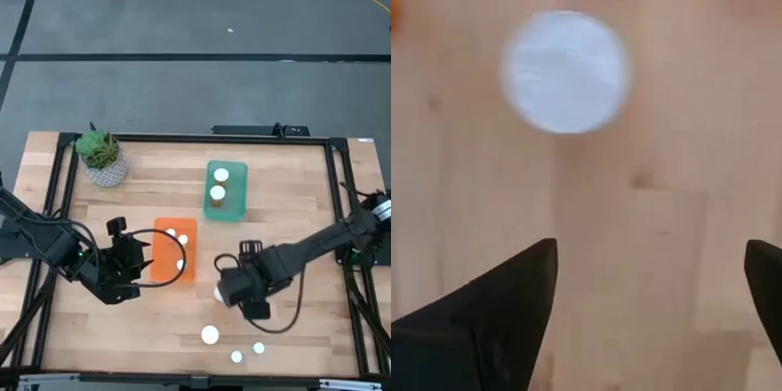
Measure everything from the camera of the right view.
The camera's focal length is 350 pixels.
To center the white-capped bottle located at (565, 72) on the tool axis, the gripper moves 1.2 inches left and 2.1 inches up.
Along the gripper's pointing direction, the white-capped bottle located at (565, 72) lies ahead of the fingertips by 1.5 inches.
